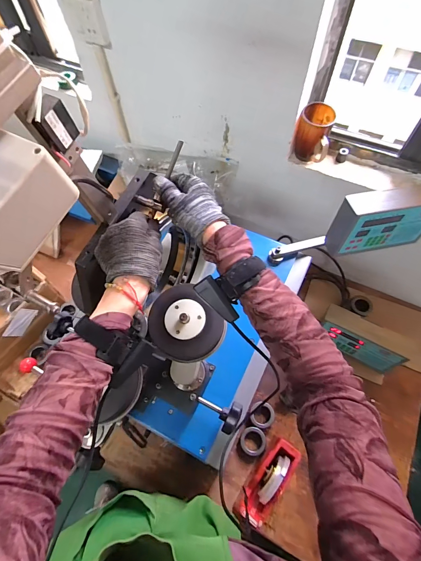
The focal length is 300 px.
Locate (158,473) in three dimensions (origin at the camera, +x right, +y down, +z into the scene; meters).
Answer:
(-0.137, 0.508, 0.786)

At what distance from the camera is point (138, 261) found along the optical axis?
0.369 meters

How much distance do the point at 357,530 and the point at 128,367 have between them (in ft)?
0.913

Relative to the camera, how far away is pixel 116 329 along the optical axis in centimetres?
34.0

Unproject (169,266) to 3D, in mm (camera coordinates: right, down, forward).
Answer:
(-93, -31, 678)

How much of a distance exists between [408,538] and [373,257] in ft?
3.503

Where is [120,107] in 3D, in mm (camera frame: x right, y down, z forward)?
(-271, -522, 901)

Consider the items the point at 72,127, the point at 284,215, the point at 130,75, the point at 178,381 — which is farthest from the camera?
the point at 284,215

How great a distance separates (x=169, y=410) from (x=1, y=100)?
24.78 inches

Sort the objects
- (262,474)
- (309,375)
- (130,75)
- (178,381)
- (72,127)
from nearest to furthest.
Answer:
(72,127) < (309,375) < (178,381) < (262,474) < (130,75)

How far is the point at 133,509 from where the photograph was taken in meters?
0.500

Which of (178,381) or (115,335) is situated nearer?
(115,335)

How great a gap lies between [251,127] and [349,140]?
0.888ft

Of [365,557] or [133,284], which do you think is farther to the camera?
[133,284]

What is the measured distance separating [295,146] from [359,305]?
525 millimetres

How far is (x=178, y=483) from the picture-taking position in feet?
2.548

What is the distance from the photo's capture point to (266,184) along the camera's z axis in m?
0.970

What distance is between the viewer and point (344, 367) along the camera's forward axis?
1.082ft

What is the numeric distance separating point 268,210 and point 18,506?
37.22 inches

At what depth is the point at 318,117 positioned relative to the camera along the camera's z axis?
0.730 metres

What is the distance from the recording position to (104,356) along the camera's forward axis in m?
0.334

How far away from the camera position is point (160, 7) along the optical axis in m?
0.713

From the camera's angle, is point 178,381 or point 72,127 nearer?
point 72,127
